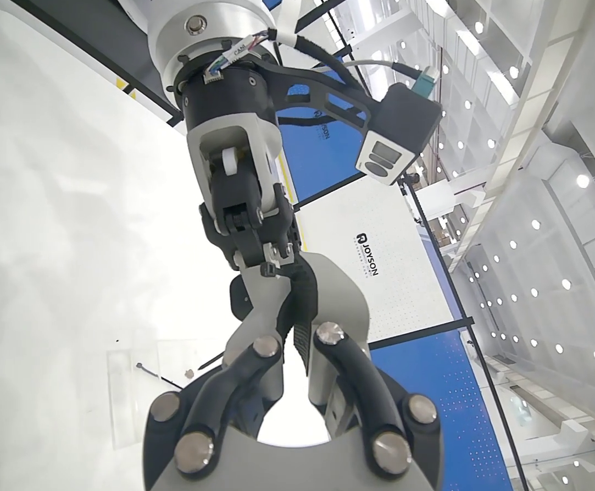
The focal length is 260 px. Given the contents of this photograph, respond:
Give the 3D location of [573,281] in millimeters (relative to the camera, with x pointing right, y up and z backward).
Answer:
(3391, -437, -2968)

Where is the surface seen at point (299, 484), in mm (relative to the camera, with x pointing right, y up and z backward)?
(0, -48, -51)

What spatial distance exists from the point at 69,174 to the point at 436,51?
4601 mm

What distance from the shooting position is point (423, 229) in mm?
1390

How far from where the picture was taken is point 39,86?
267 mm

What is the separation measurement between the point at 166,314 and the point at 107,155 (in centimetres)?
20.7

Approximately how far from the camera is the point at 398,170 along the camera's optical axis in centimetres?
16.3

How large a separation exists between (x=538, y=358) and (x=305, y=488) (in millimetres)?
6168

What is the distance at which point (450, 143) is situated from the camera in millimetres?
4017

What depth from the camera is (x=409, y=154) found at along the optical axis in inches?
5.72

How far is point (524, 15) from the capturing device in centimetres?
216.8

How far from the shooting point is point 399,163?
0.514ft

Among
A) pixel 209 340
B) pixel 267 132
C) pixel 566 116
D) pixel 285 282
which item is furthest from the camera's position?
pixel 566 116

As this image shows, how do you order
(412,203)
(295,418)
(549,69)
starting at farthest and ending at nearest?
(549,69)
(412,203)
(295,418)

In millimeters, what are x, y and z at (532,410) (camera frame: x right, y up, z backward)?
(3565, -2505, -3659)

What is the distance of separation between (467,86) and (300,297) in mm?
4357

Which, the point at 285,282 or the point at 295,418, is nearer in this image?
the point at 285,282

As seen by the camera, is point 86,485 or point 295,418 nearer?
point 86,485

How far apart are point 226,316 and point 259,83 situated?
0.360 meters

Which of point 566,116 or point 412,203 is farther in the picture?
point 566,116

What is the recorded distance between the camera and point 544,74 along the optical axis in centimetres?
210.7

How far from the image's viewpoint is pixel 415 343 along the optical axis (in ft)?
4.447

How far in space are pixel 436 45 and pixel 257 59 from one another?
448.3cm
